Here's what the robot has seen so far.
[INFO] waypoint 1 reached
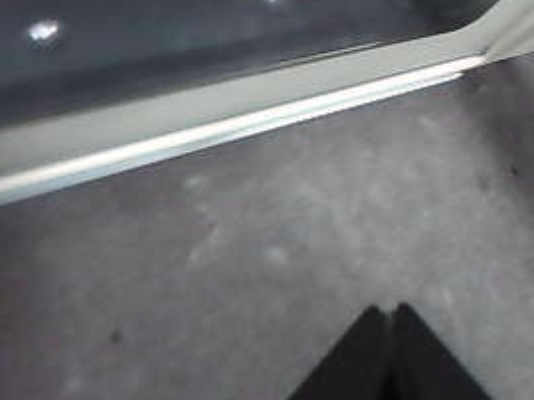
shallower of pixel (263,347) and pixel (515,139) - pixel (263,347)
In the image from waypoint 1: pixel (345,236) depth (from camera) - 39.5 cm
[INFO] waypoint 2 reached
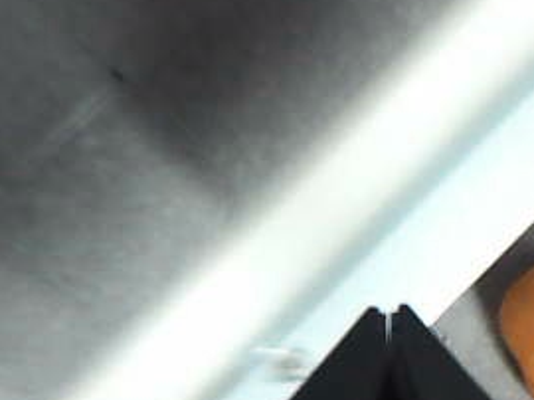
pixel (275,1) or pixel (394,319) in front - pixel (394,319)
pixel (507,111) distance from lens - 28.5 cm
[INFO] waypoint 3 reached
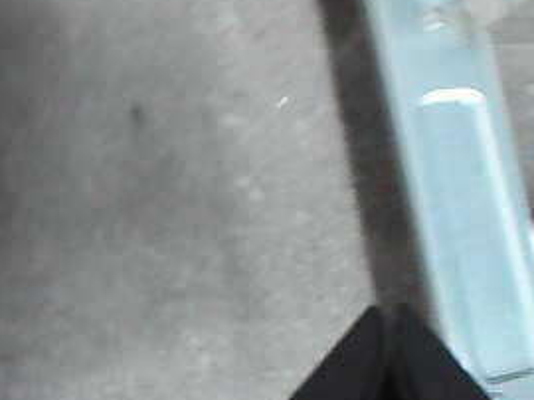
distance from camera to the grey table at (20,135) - 23.5 cm
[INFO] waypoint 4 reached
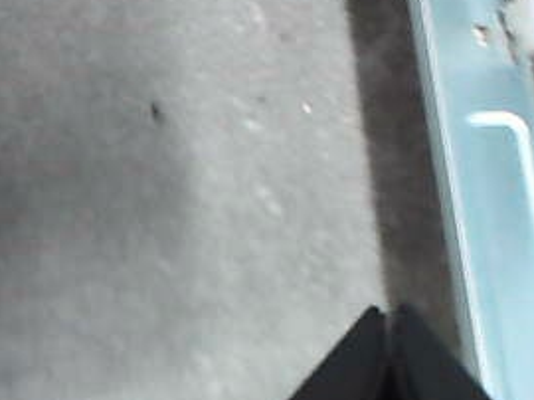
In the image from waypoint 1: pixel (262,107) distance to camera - 35.7 cm
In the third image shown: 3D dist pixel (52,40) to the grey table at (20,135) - 2.7 cm
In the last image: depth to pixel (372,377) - 10.3 cm
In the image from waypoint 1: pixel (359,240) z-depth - 39.7 cm
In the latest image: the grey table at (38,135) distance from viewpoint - 21.6 cm
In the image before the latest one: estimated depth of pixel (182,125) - 24.8 cm
